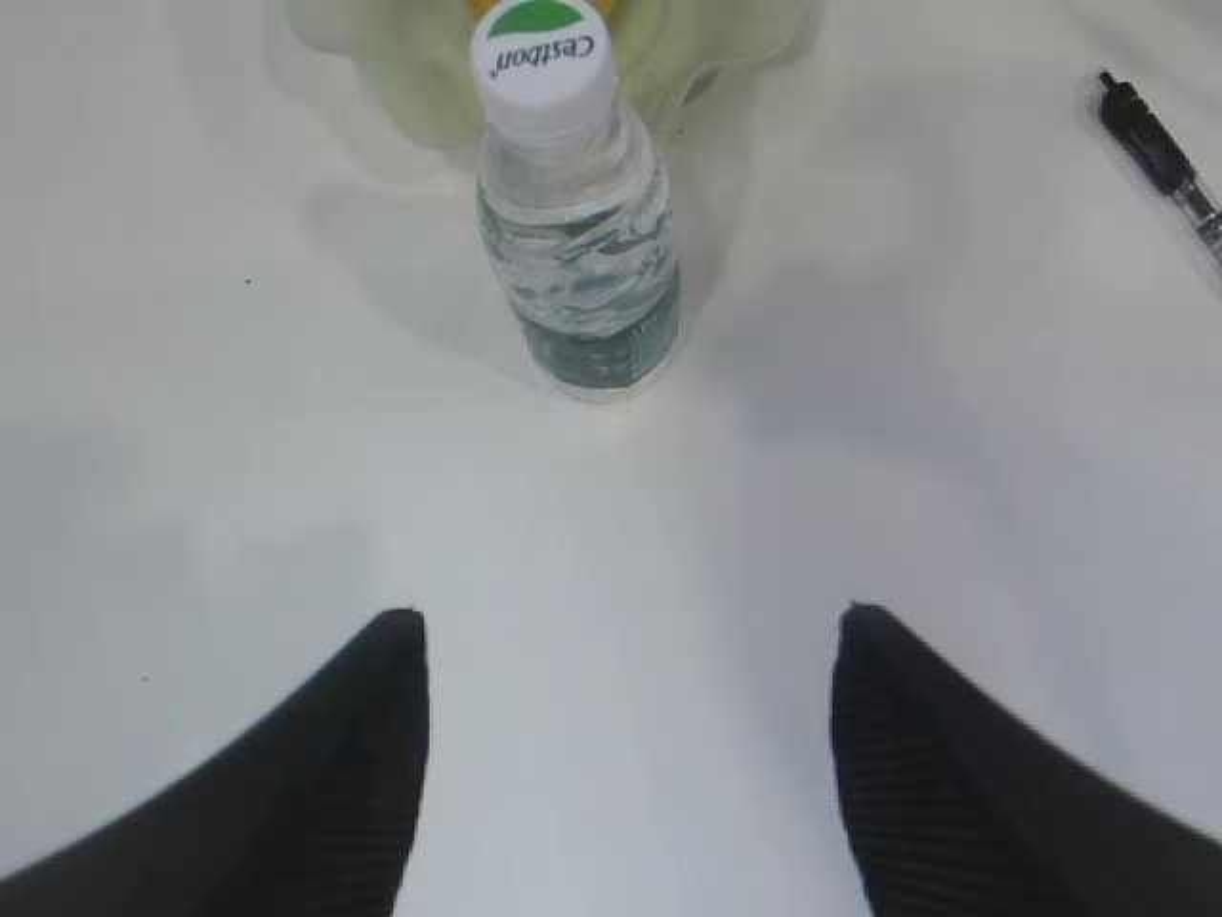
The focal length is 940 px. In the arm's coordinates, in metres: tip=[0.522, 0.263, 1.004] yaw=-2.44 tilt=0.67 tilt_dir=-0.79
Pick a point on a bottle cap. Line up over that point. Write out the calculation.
Bottle cap: at (541, 52)
Going straight down, the gripper lands at: (660, 699)
Offset right in the picture ≈ -0.023 m
Offset up in the picture ≈ 0.134 m
Picture right, in the arm's axes = (cos(yaw), sin(yaw)) = (cos(-2.44), sin(-2.44)) = (-0.764, -0.645)
Picture up, in the arm's axes = (-sin(yaw), cos(yaw)) = (0.645, -0.764)
Move = offset right × picture right + offset up × picture up = -0.023 × (-0.764, -0.645) + 0.134 × (0.645, -0.764) = (0.104, -0.088) m
Goal = tip + move = (0.522, 0.263) + (0.104, -0.088) = (0.626, 0.175) m
Distance to move = √(0.104² + (-0.088)²) = 0.136 m
Lined up before moving (within 0.02 m)? 0.136 ≥ 0.02, so no
